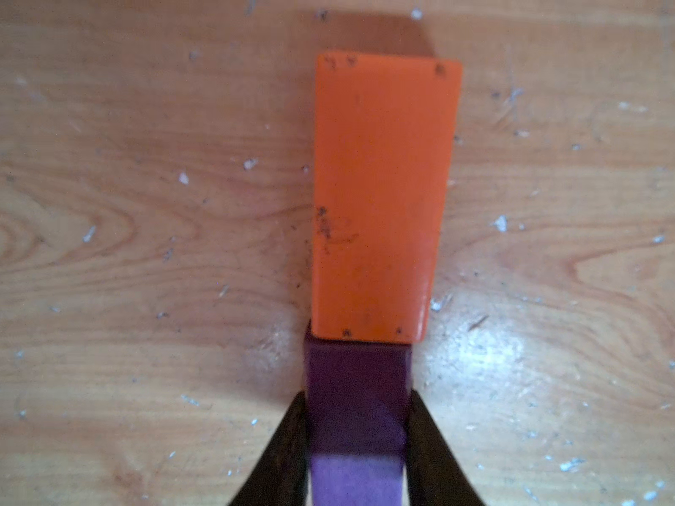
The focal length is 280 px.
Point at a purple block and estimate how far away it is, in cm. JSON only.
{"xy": [358, 375], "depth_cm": 7.6}
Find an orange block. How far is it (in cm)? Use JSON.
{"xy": [383, 303], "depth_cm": 6.9}
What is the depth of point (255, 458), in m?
0.103
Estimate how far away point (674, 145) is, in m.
0.073
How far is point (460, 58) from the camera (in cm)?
6.8
